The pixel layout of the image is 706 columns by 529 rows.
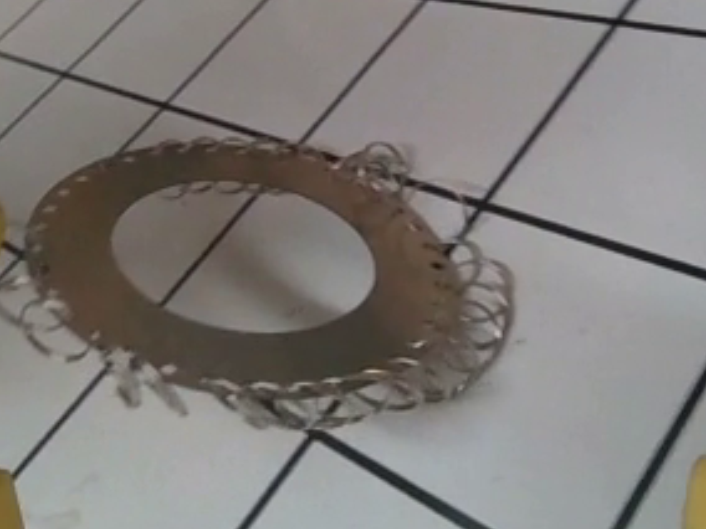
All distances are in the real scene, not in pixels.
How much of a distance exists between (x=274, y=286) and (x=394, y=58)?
12.5 cm

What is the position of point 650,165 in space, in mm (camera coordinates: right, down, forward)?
(101, -34, 335)

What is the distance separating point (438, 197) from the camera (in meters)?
0.367

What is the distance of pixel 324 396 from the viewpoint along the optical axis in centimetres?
29.7

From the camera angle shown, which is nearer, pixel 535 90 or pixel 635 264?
pixel 635 264

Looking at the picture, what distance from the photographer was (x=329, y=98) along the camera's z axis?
0.433 meters

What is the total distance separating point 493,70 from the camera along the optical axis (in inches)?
15.73

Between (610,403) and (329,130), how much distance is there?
183 mm

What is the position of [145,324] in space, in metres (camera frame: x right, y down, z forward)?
(-0.060, 0.017, 0.286)

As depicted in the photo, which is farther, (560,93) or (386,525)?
(560,93)

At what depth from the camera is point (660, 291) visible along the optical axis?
30.4cm

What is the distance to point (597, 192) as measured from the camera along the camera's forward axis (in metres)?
0.337

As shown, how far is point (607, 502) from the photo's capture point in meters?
0.271

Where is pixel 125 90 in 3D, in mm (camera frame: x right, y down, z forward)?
(-121, -92, 511)

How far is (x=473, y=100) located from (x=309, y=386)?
0.510 ft

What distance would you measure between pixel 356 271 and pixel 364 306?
30 millimetres

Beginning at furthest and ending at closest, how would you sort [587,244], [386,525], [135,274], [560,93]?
[135,274]
[560,93]
[587,244]
[386,525]

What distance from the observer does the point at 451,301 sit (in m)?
0.330

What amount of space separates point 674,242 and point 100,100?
12.59 inches

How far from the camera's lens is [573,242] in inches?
12.94

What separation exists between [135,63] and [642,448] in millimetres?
354

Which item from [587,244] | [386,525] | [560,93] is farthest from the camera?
[560,93]

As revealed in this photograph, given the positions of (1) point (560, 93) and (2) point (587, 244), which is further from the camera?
(1) point (560, 93)
